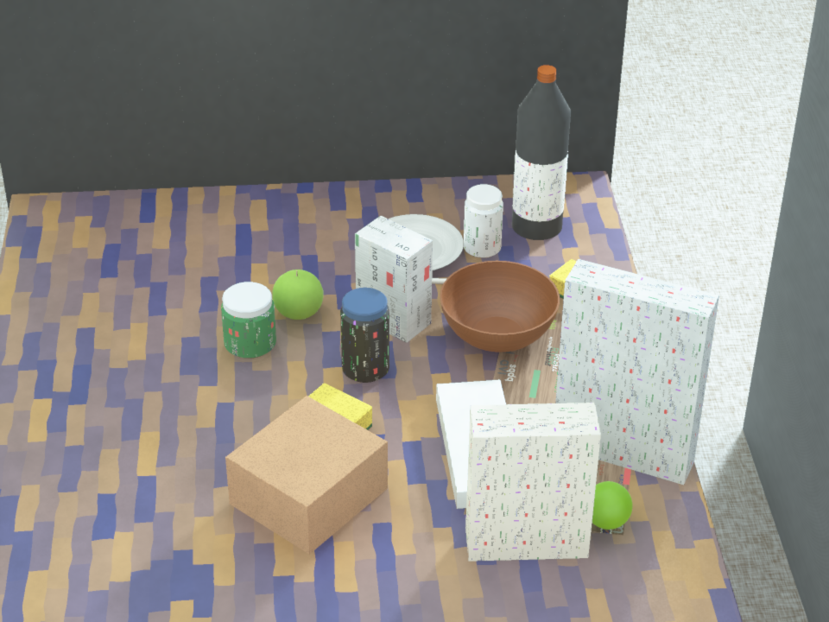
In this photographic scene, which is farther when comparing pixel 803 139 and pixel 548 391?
pixel 803 139

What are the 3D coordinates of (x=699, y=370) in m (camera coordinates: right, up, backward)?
(0.388, -0.081, -2.312)

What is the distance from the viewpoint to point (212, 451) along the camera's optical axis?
249.8cm

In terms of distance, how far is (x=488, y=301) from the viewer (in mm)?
2753

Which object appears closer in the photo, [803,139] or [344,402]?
[344,402]

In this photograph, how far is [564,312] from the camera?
7.709 feet

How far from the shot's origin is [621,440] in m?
2.446

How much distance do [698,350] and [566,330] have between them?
19.0 cm

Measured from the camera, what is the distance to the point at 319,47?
2.878 metres

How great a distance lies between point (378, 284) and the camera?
266.7 centimetres

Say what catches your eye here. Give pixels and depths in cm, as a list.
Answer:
- ball [611, 505]: 233.5 cm
- jar [248, 320]: 261.2 cm

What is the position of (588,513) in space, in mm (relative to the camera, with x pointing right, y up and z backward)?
(234, -272, -2279)

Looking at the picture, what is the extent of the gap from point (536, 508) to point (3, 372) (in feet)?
2.945

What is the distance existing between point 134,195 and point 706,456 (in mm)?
1296

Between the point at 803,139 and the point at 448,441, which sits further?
the point at 803,139

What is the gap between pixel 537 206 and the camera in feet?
9.417

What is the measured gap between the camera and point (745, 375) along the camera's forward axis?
3679 mm

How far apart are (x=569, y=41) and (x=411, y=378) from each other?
2.259 feet
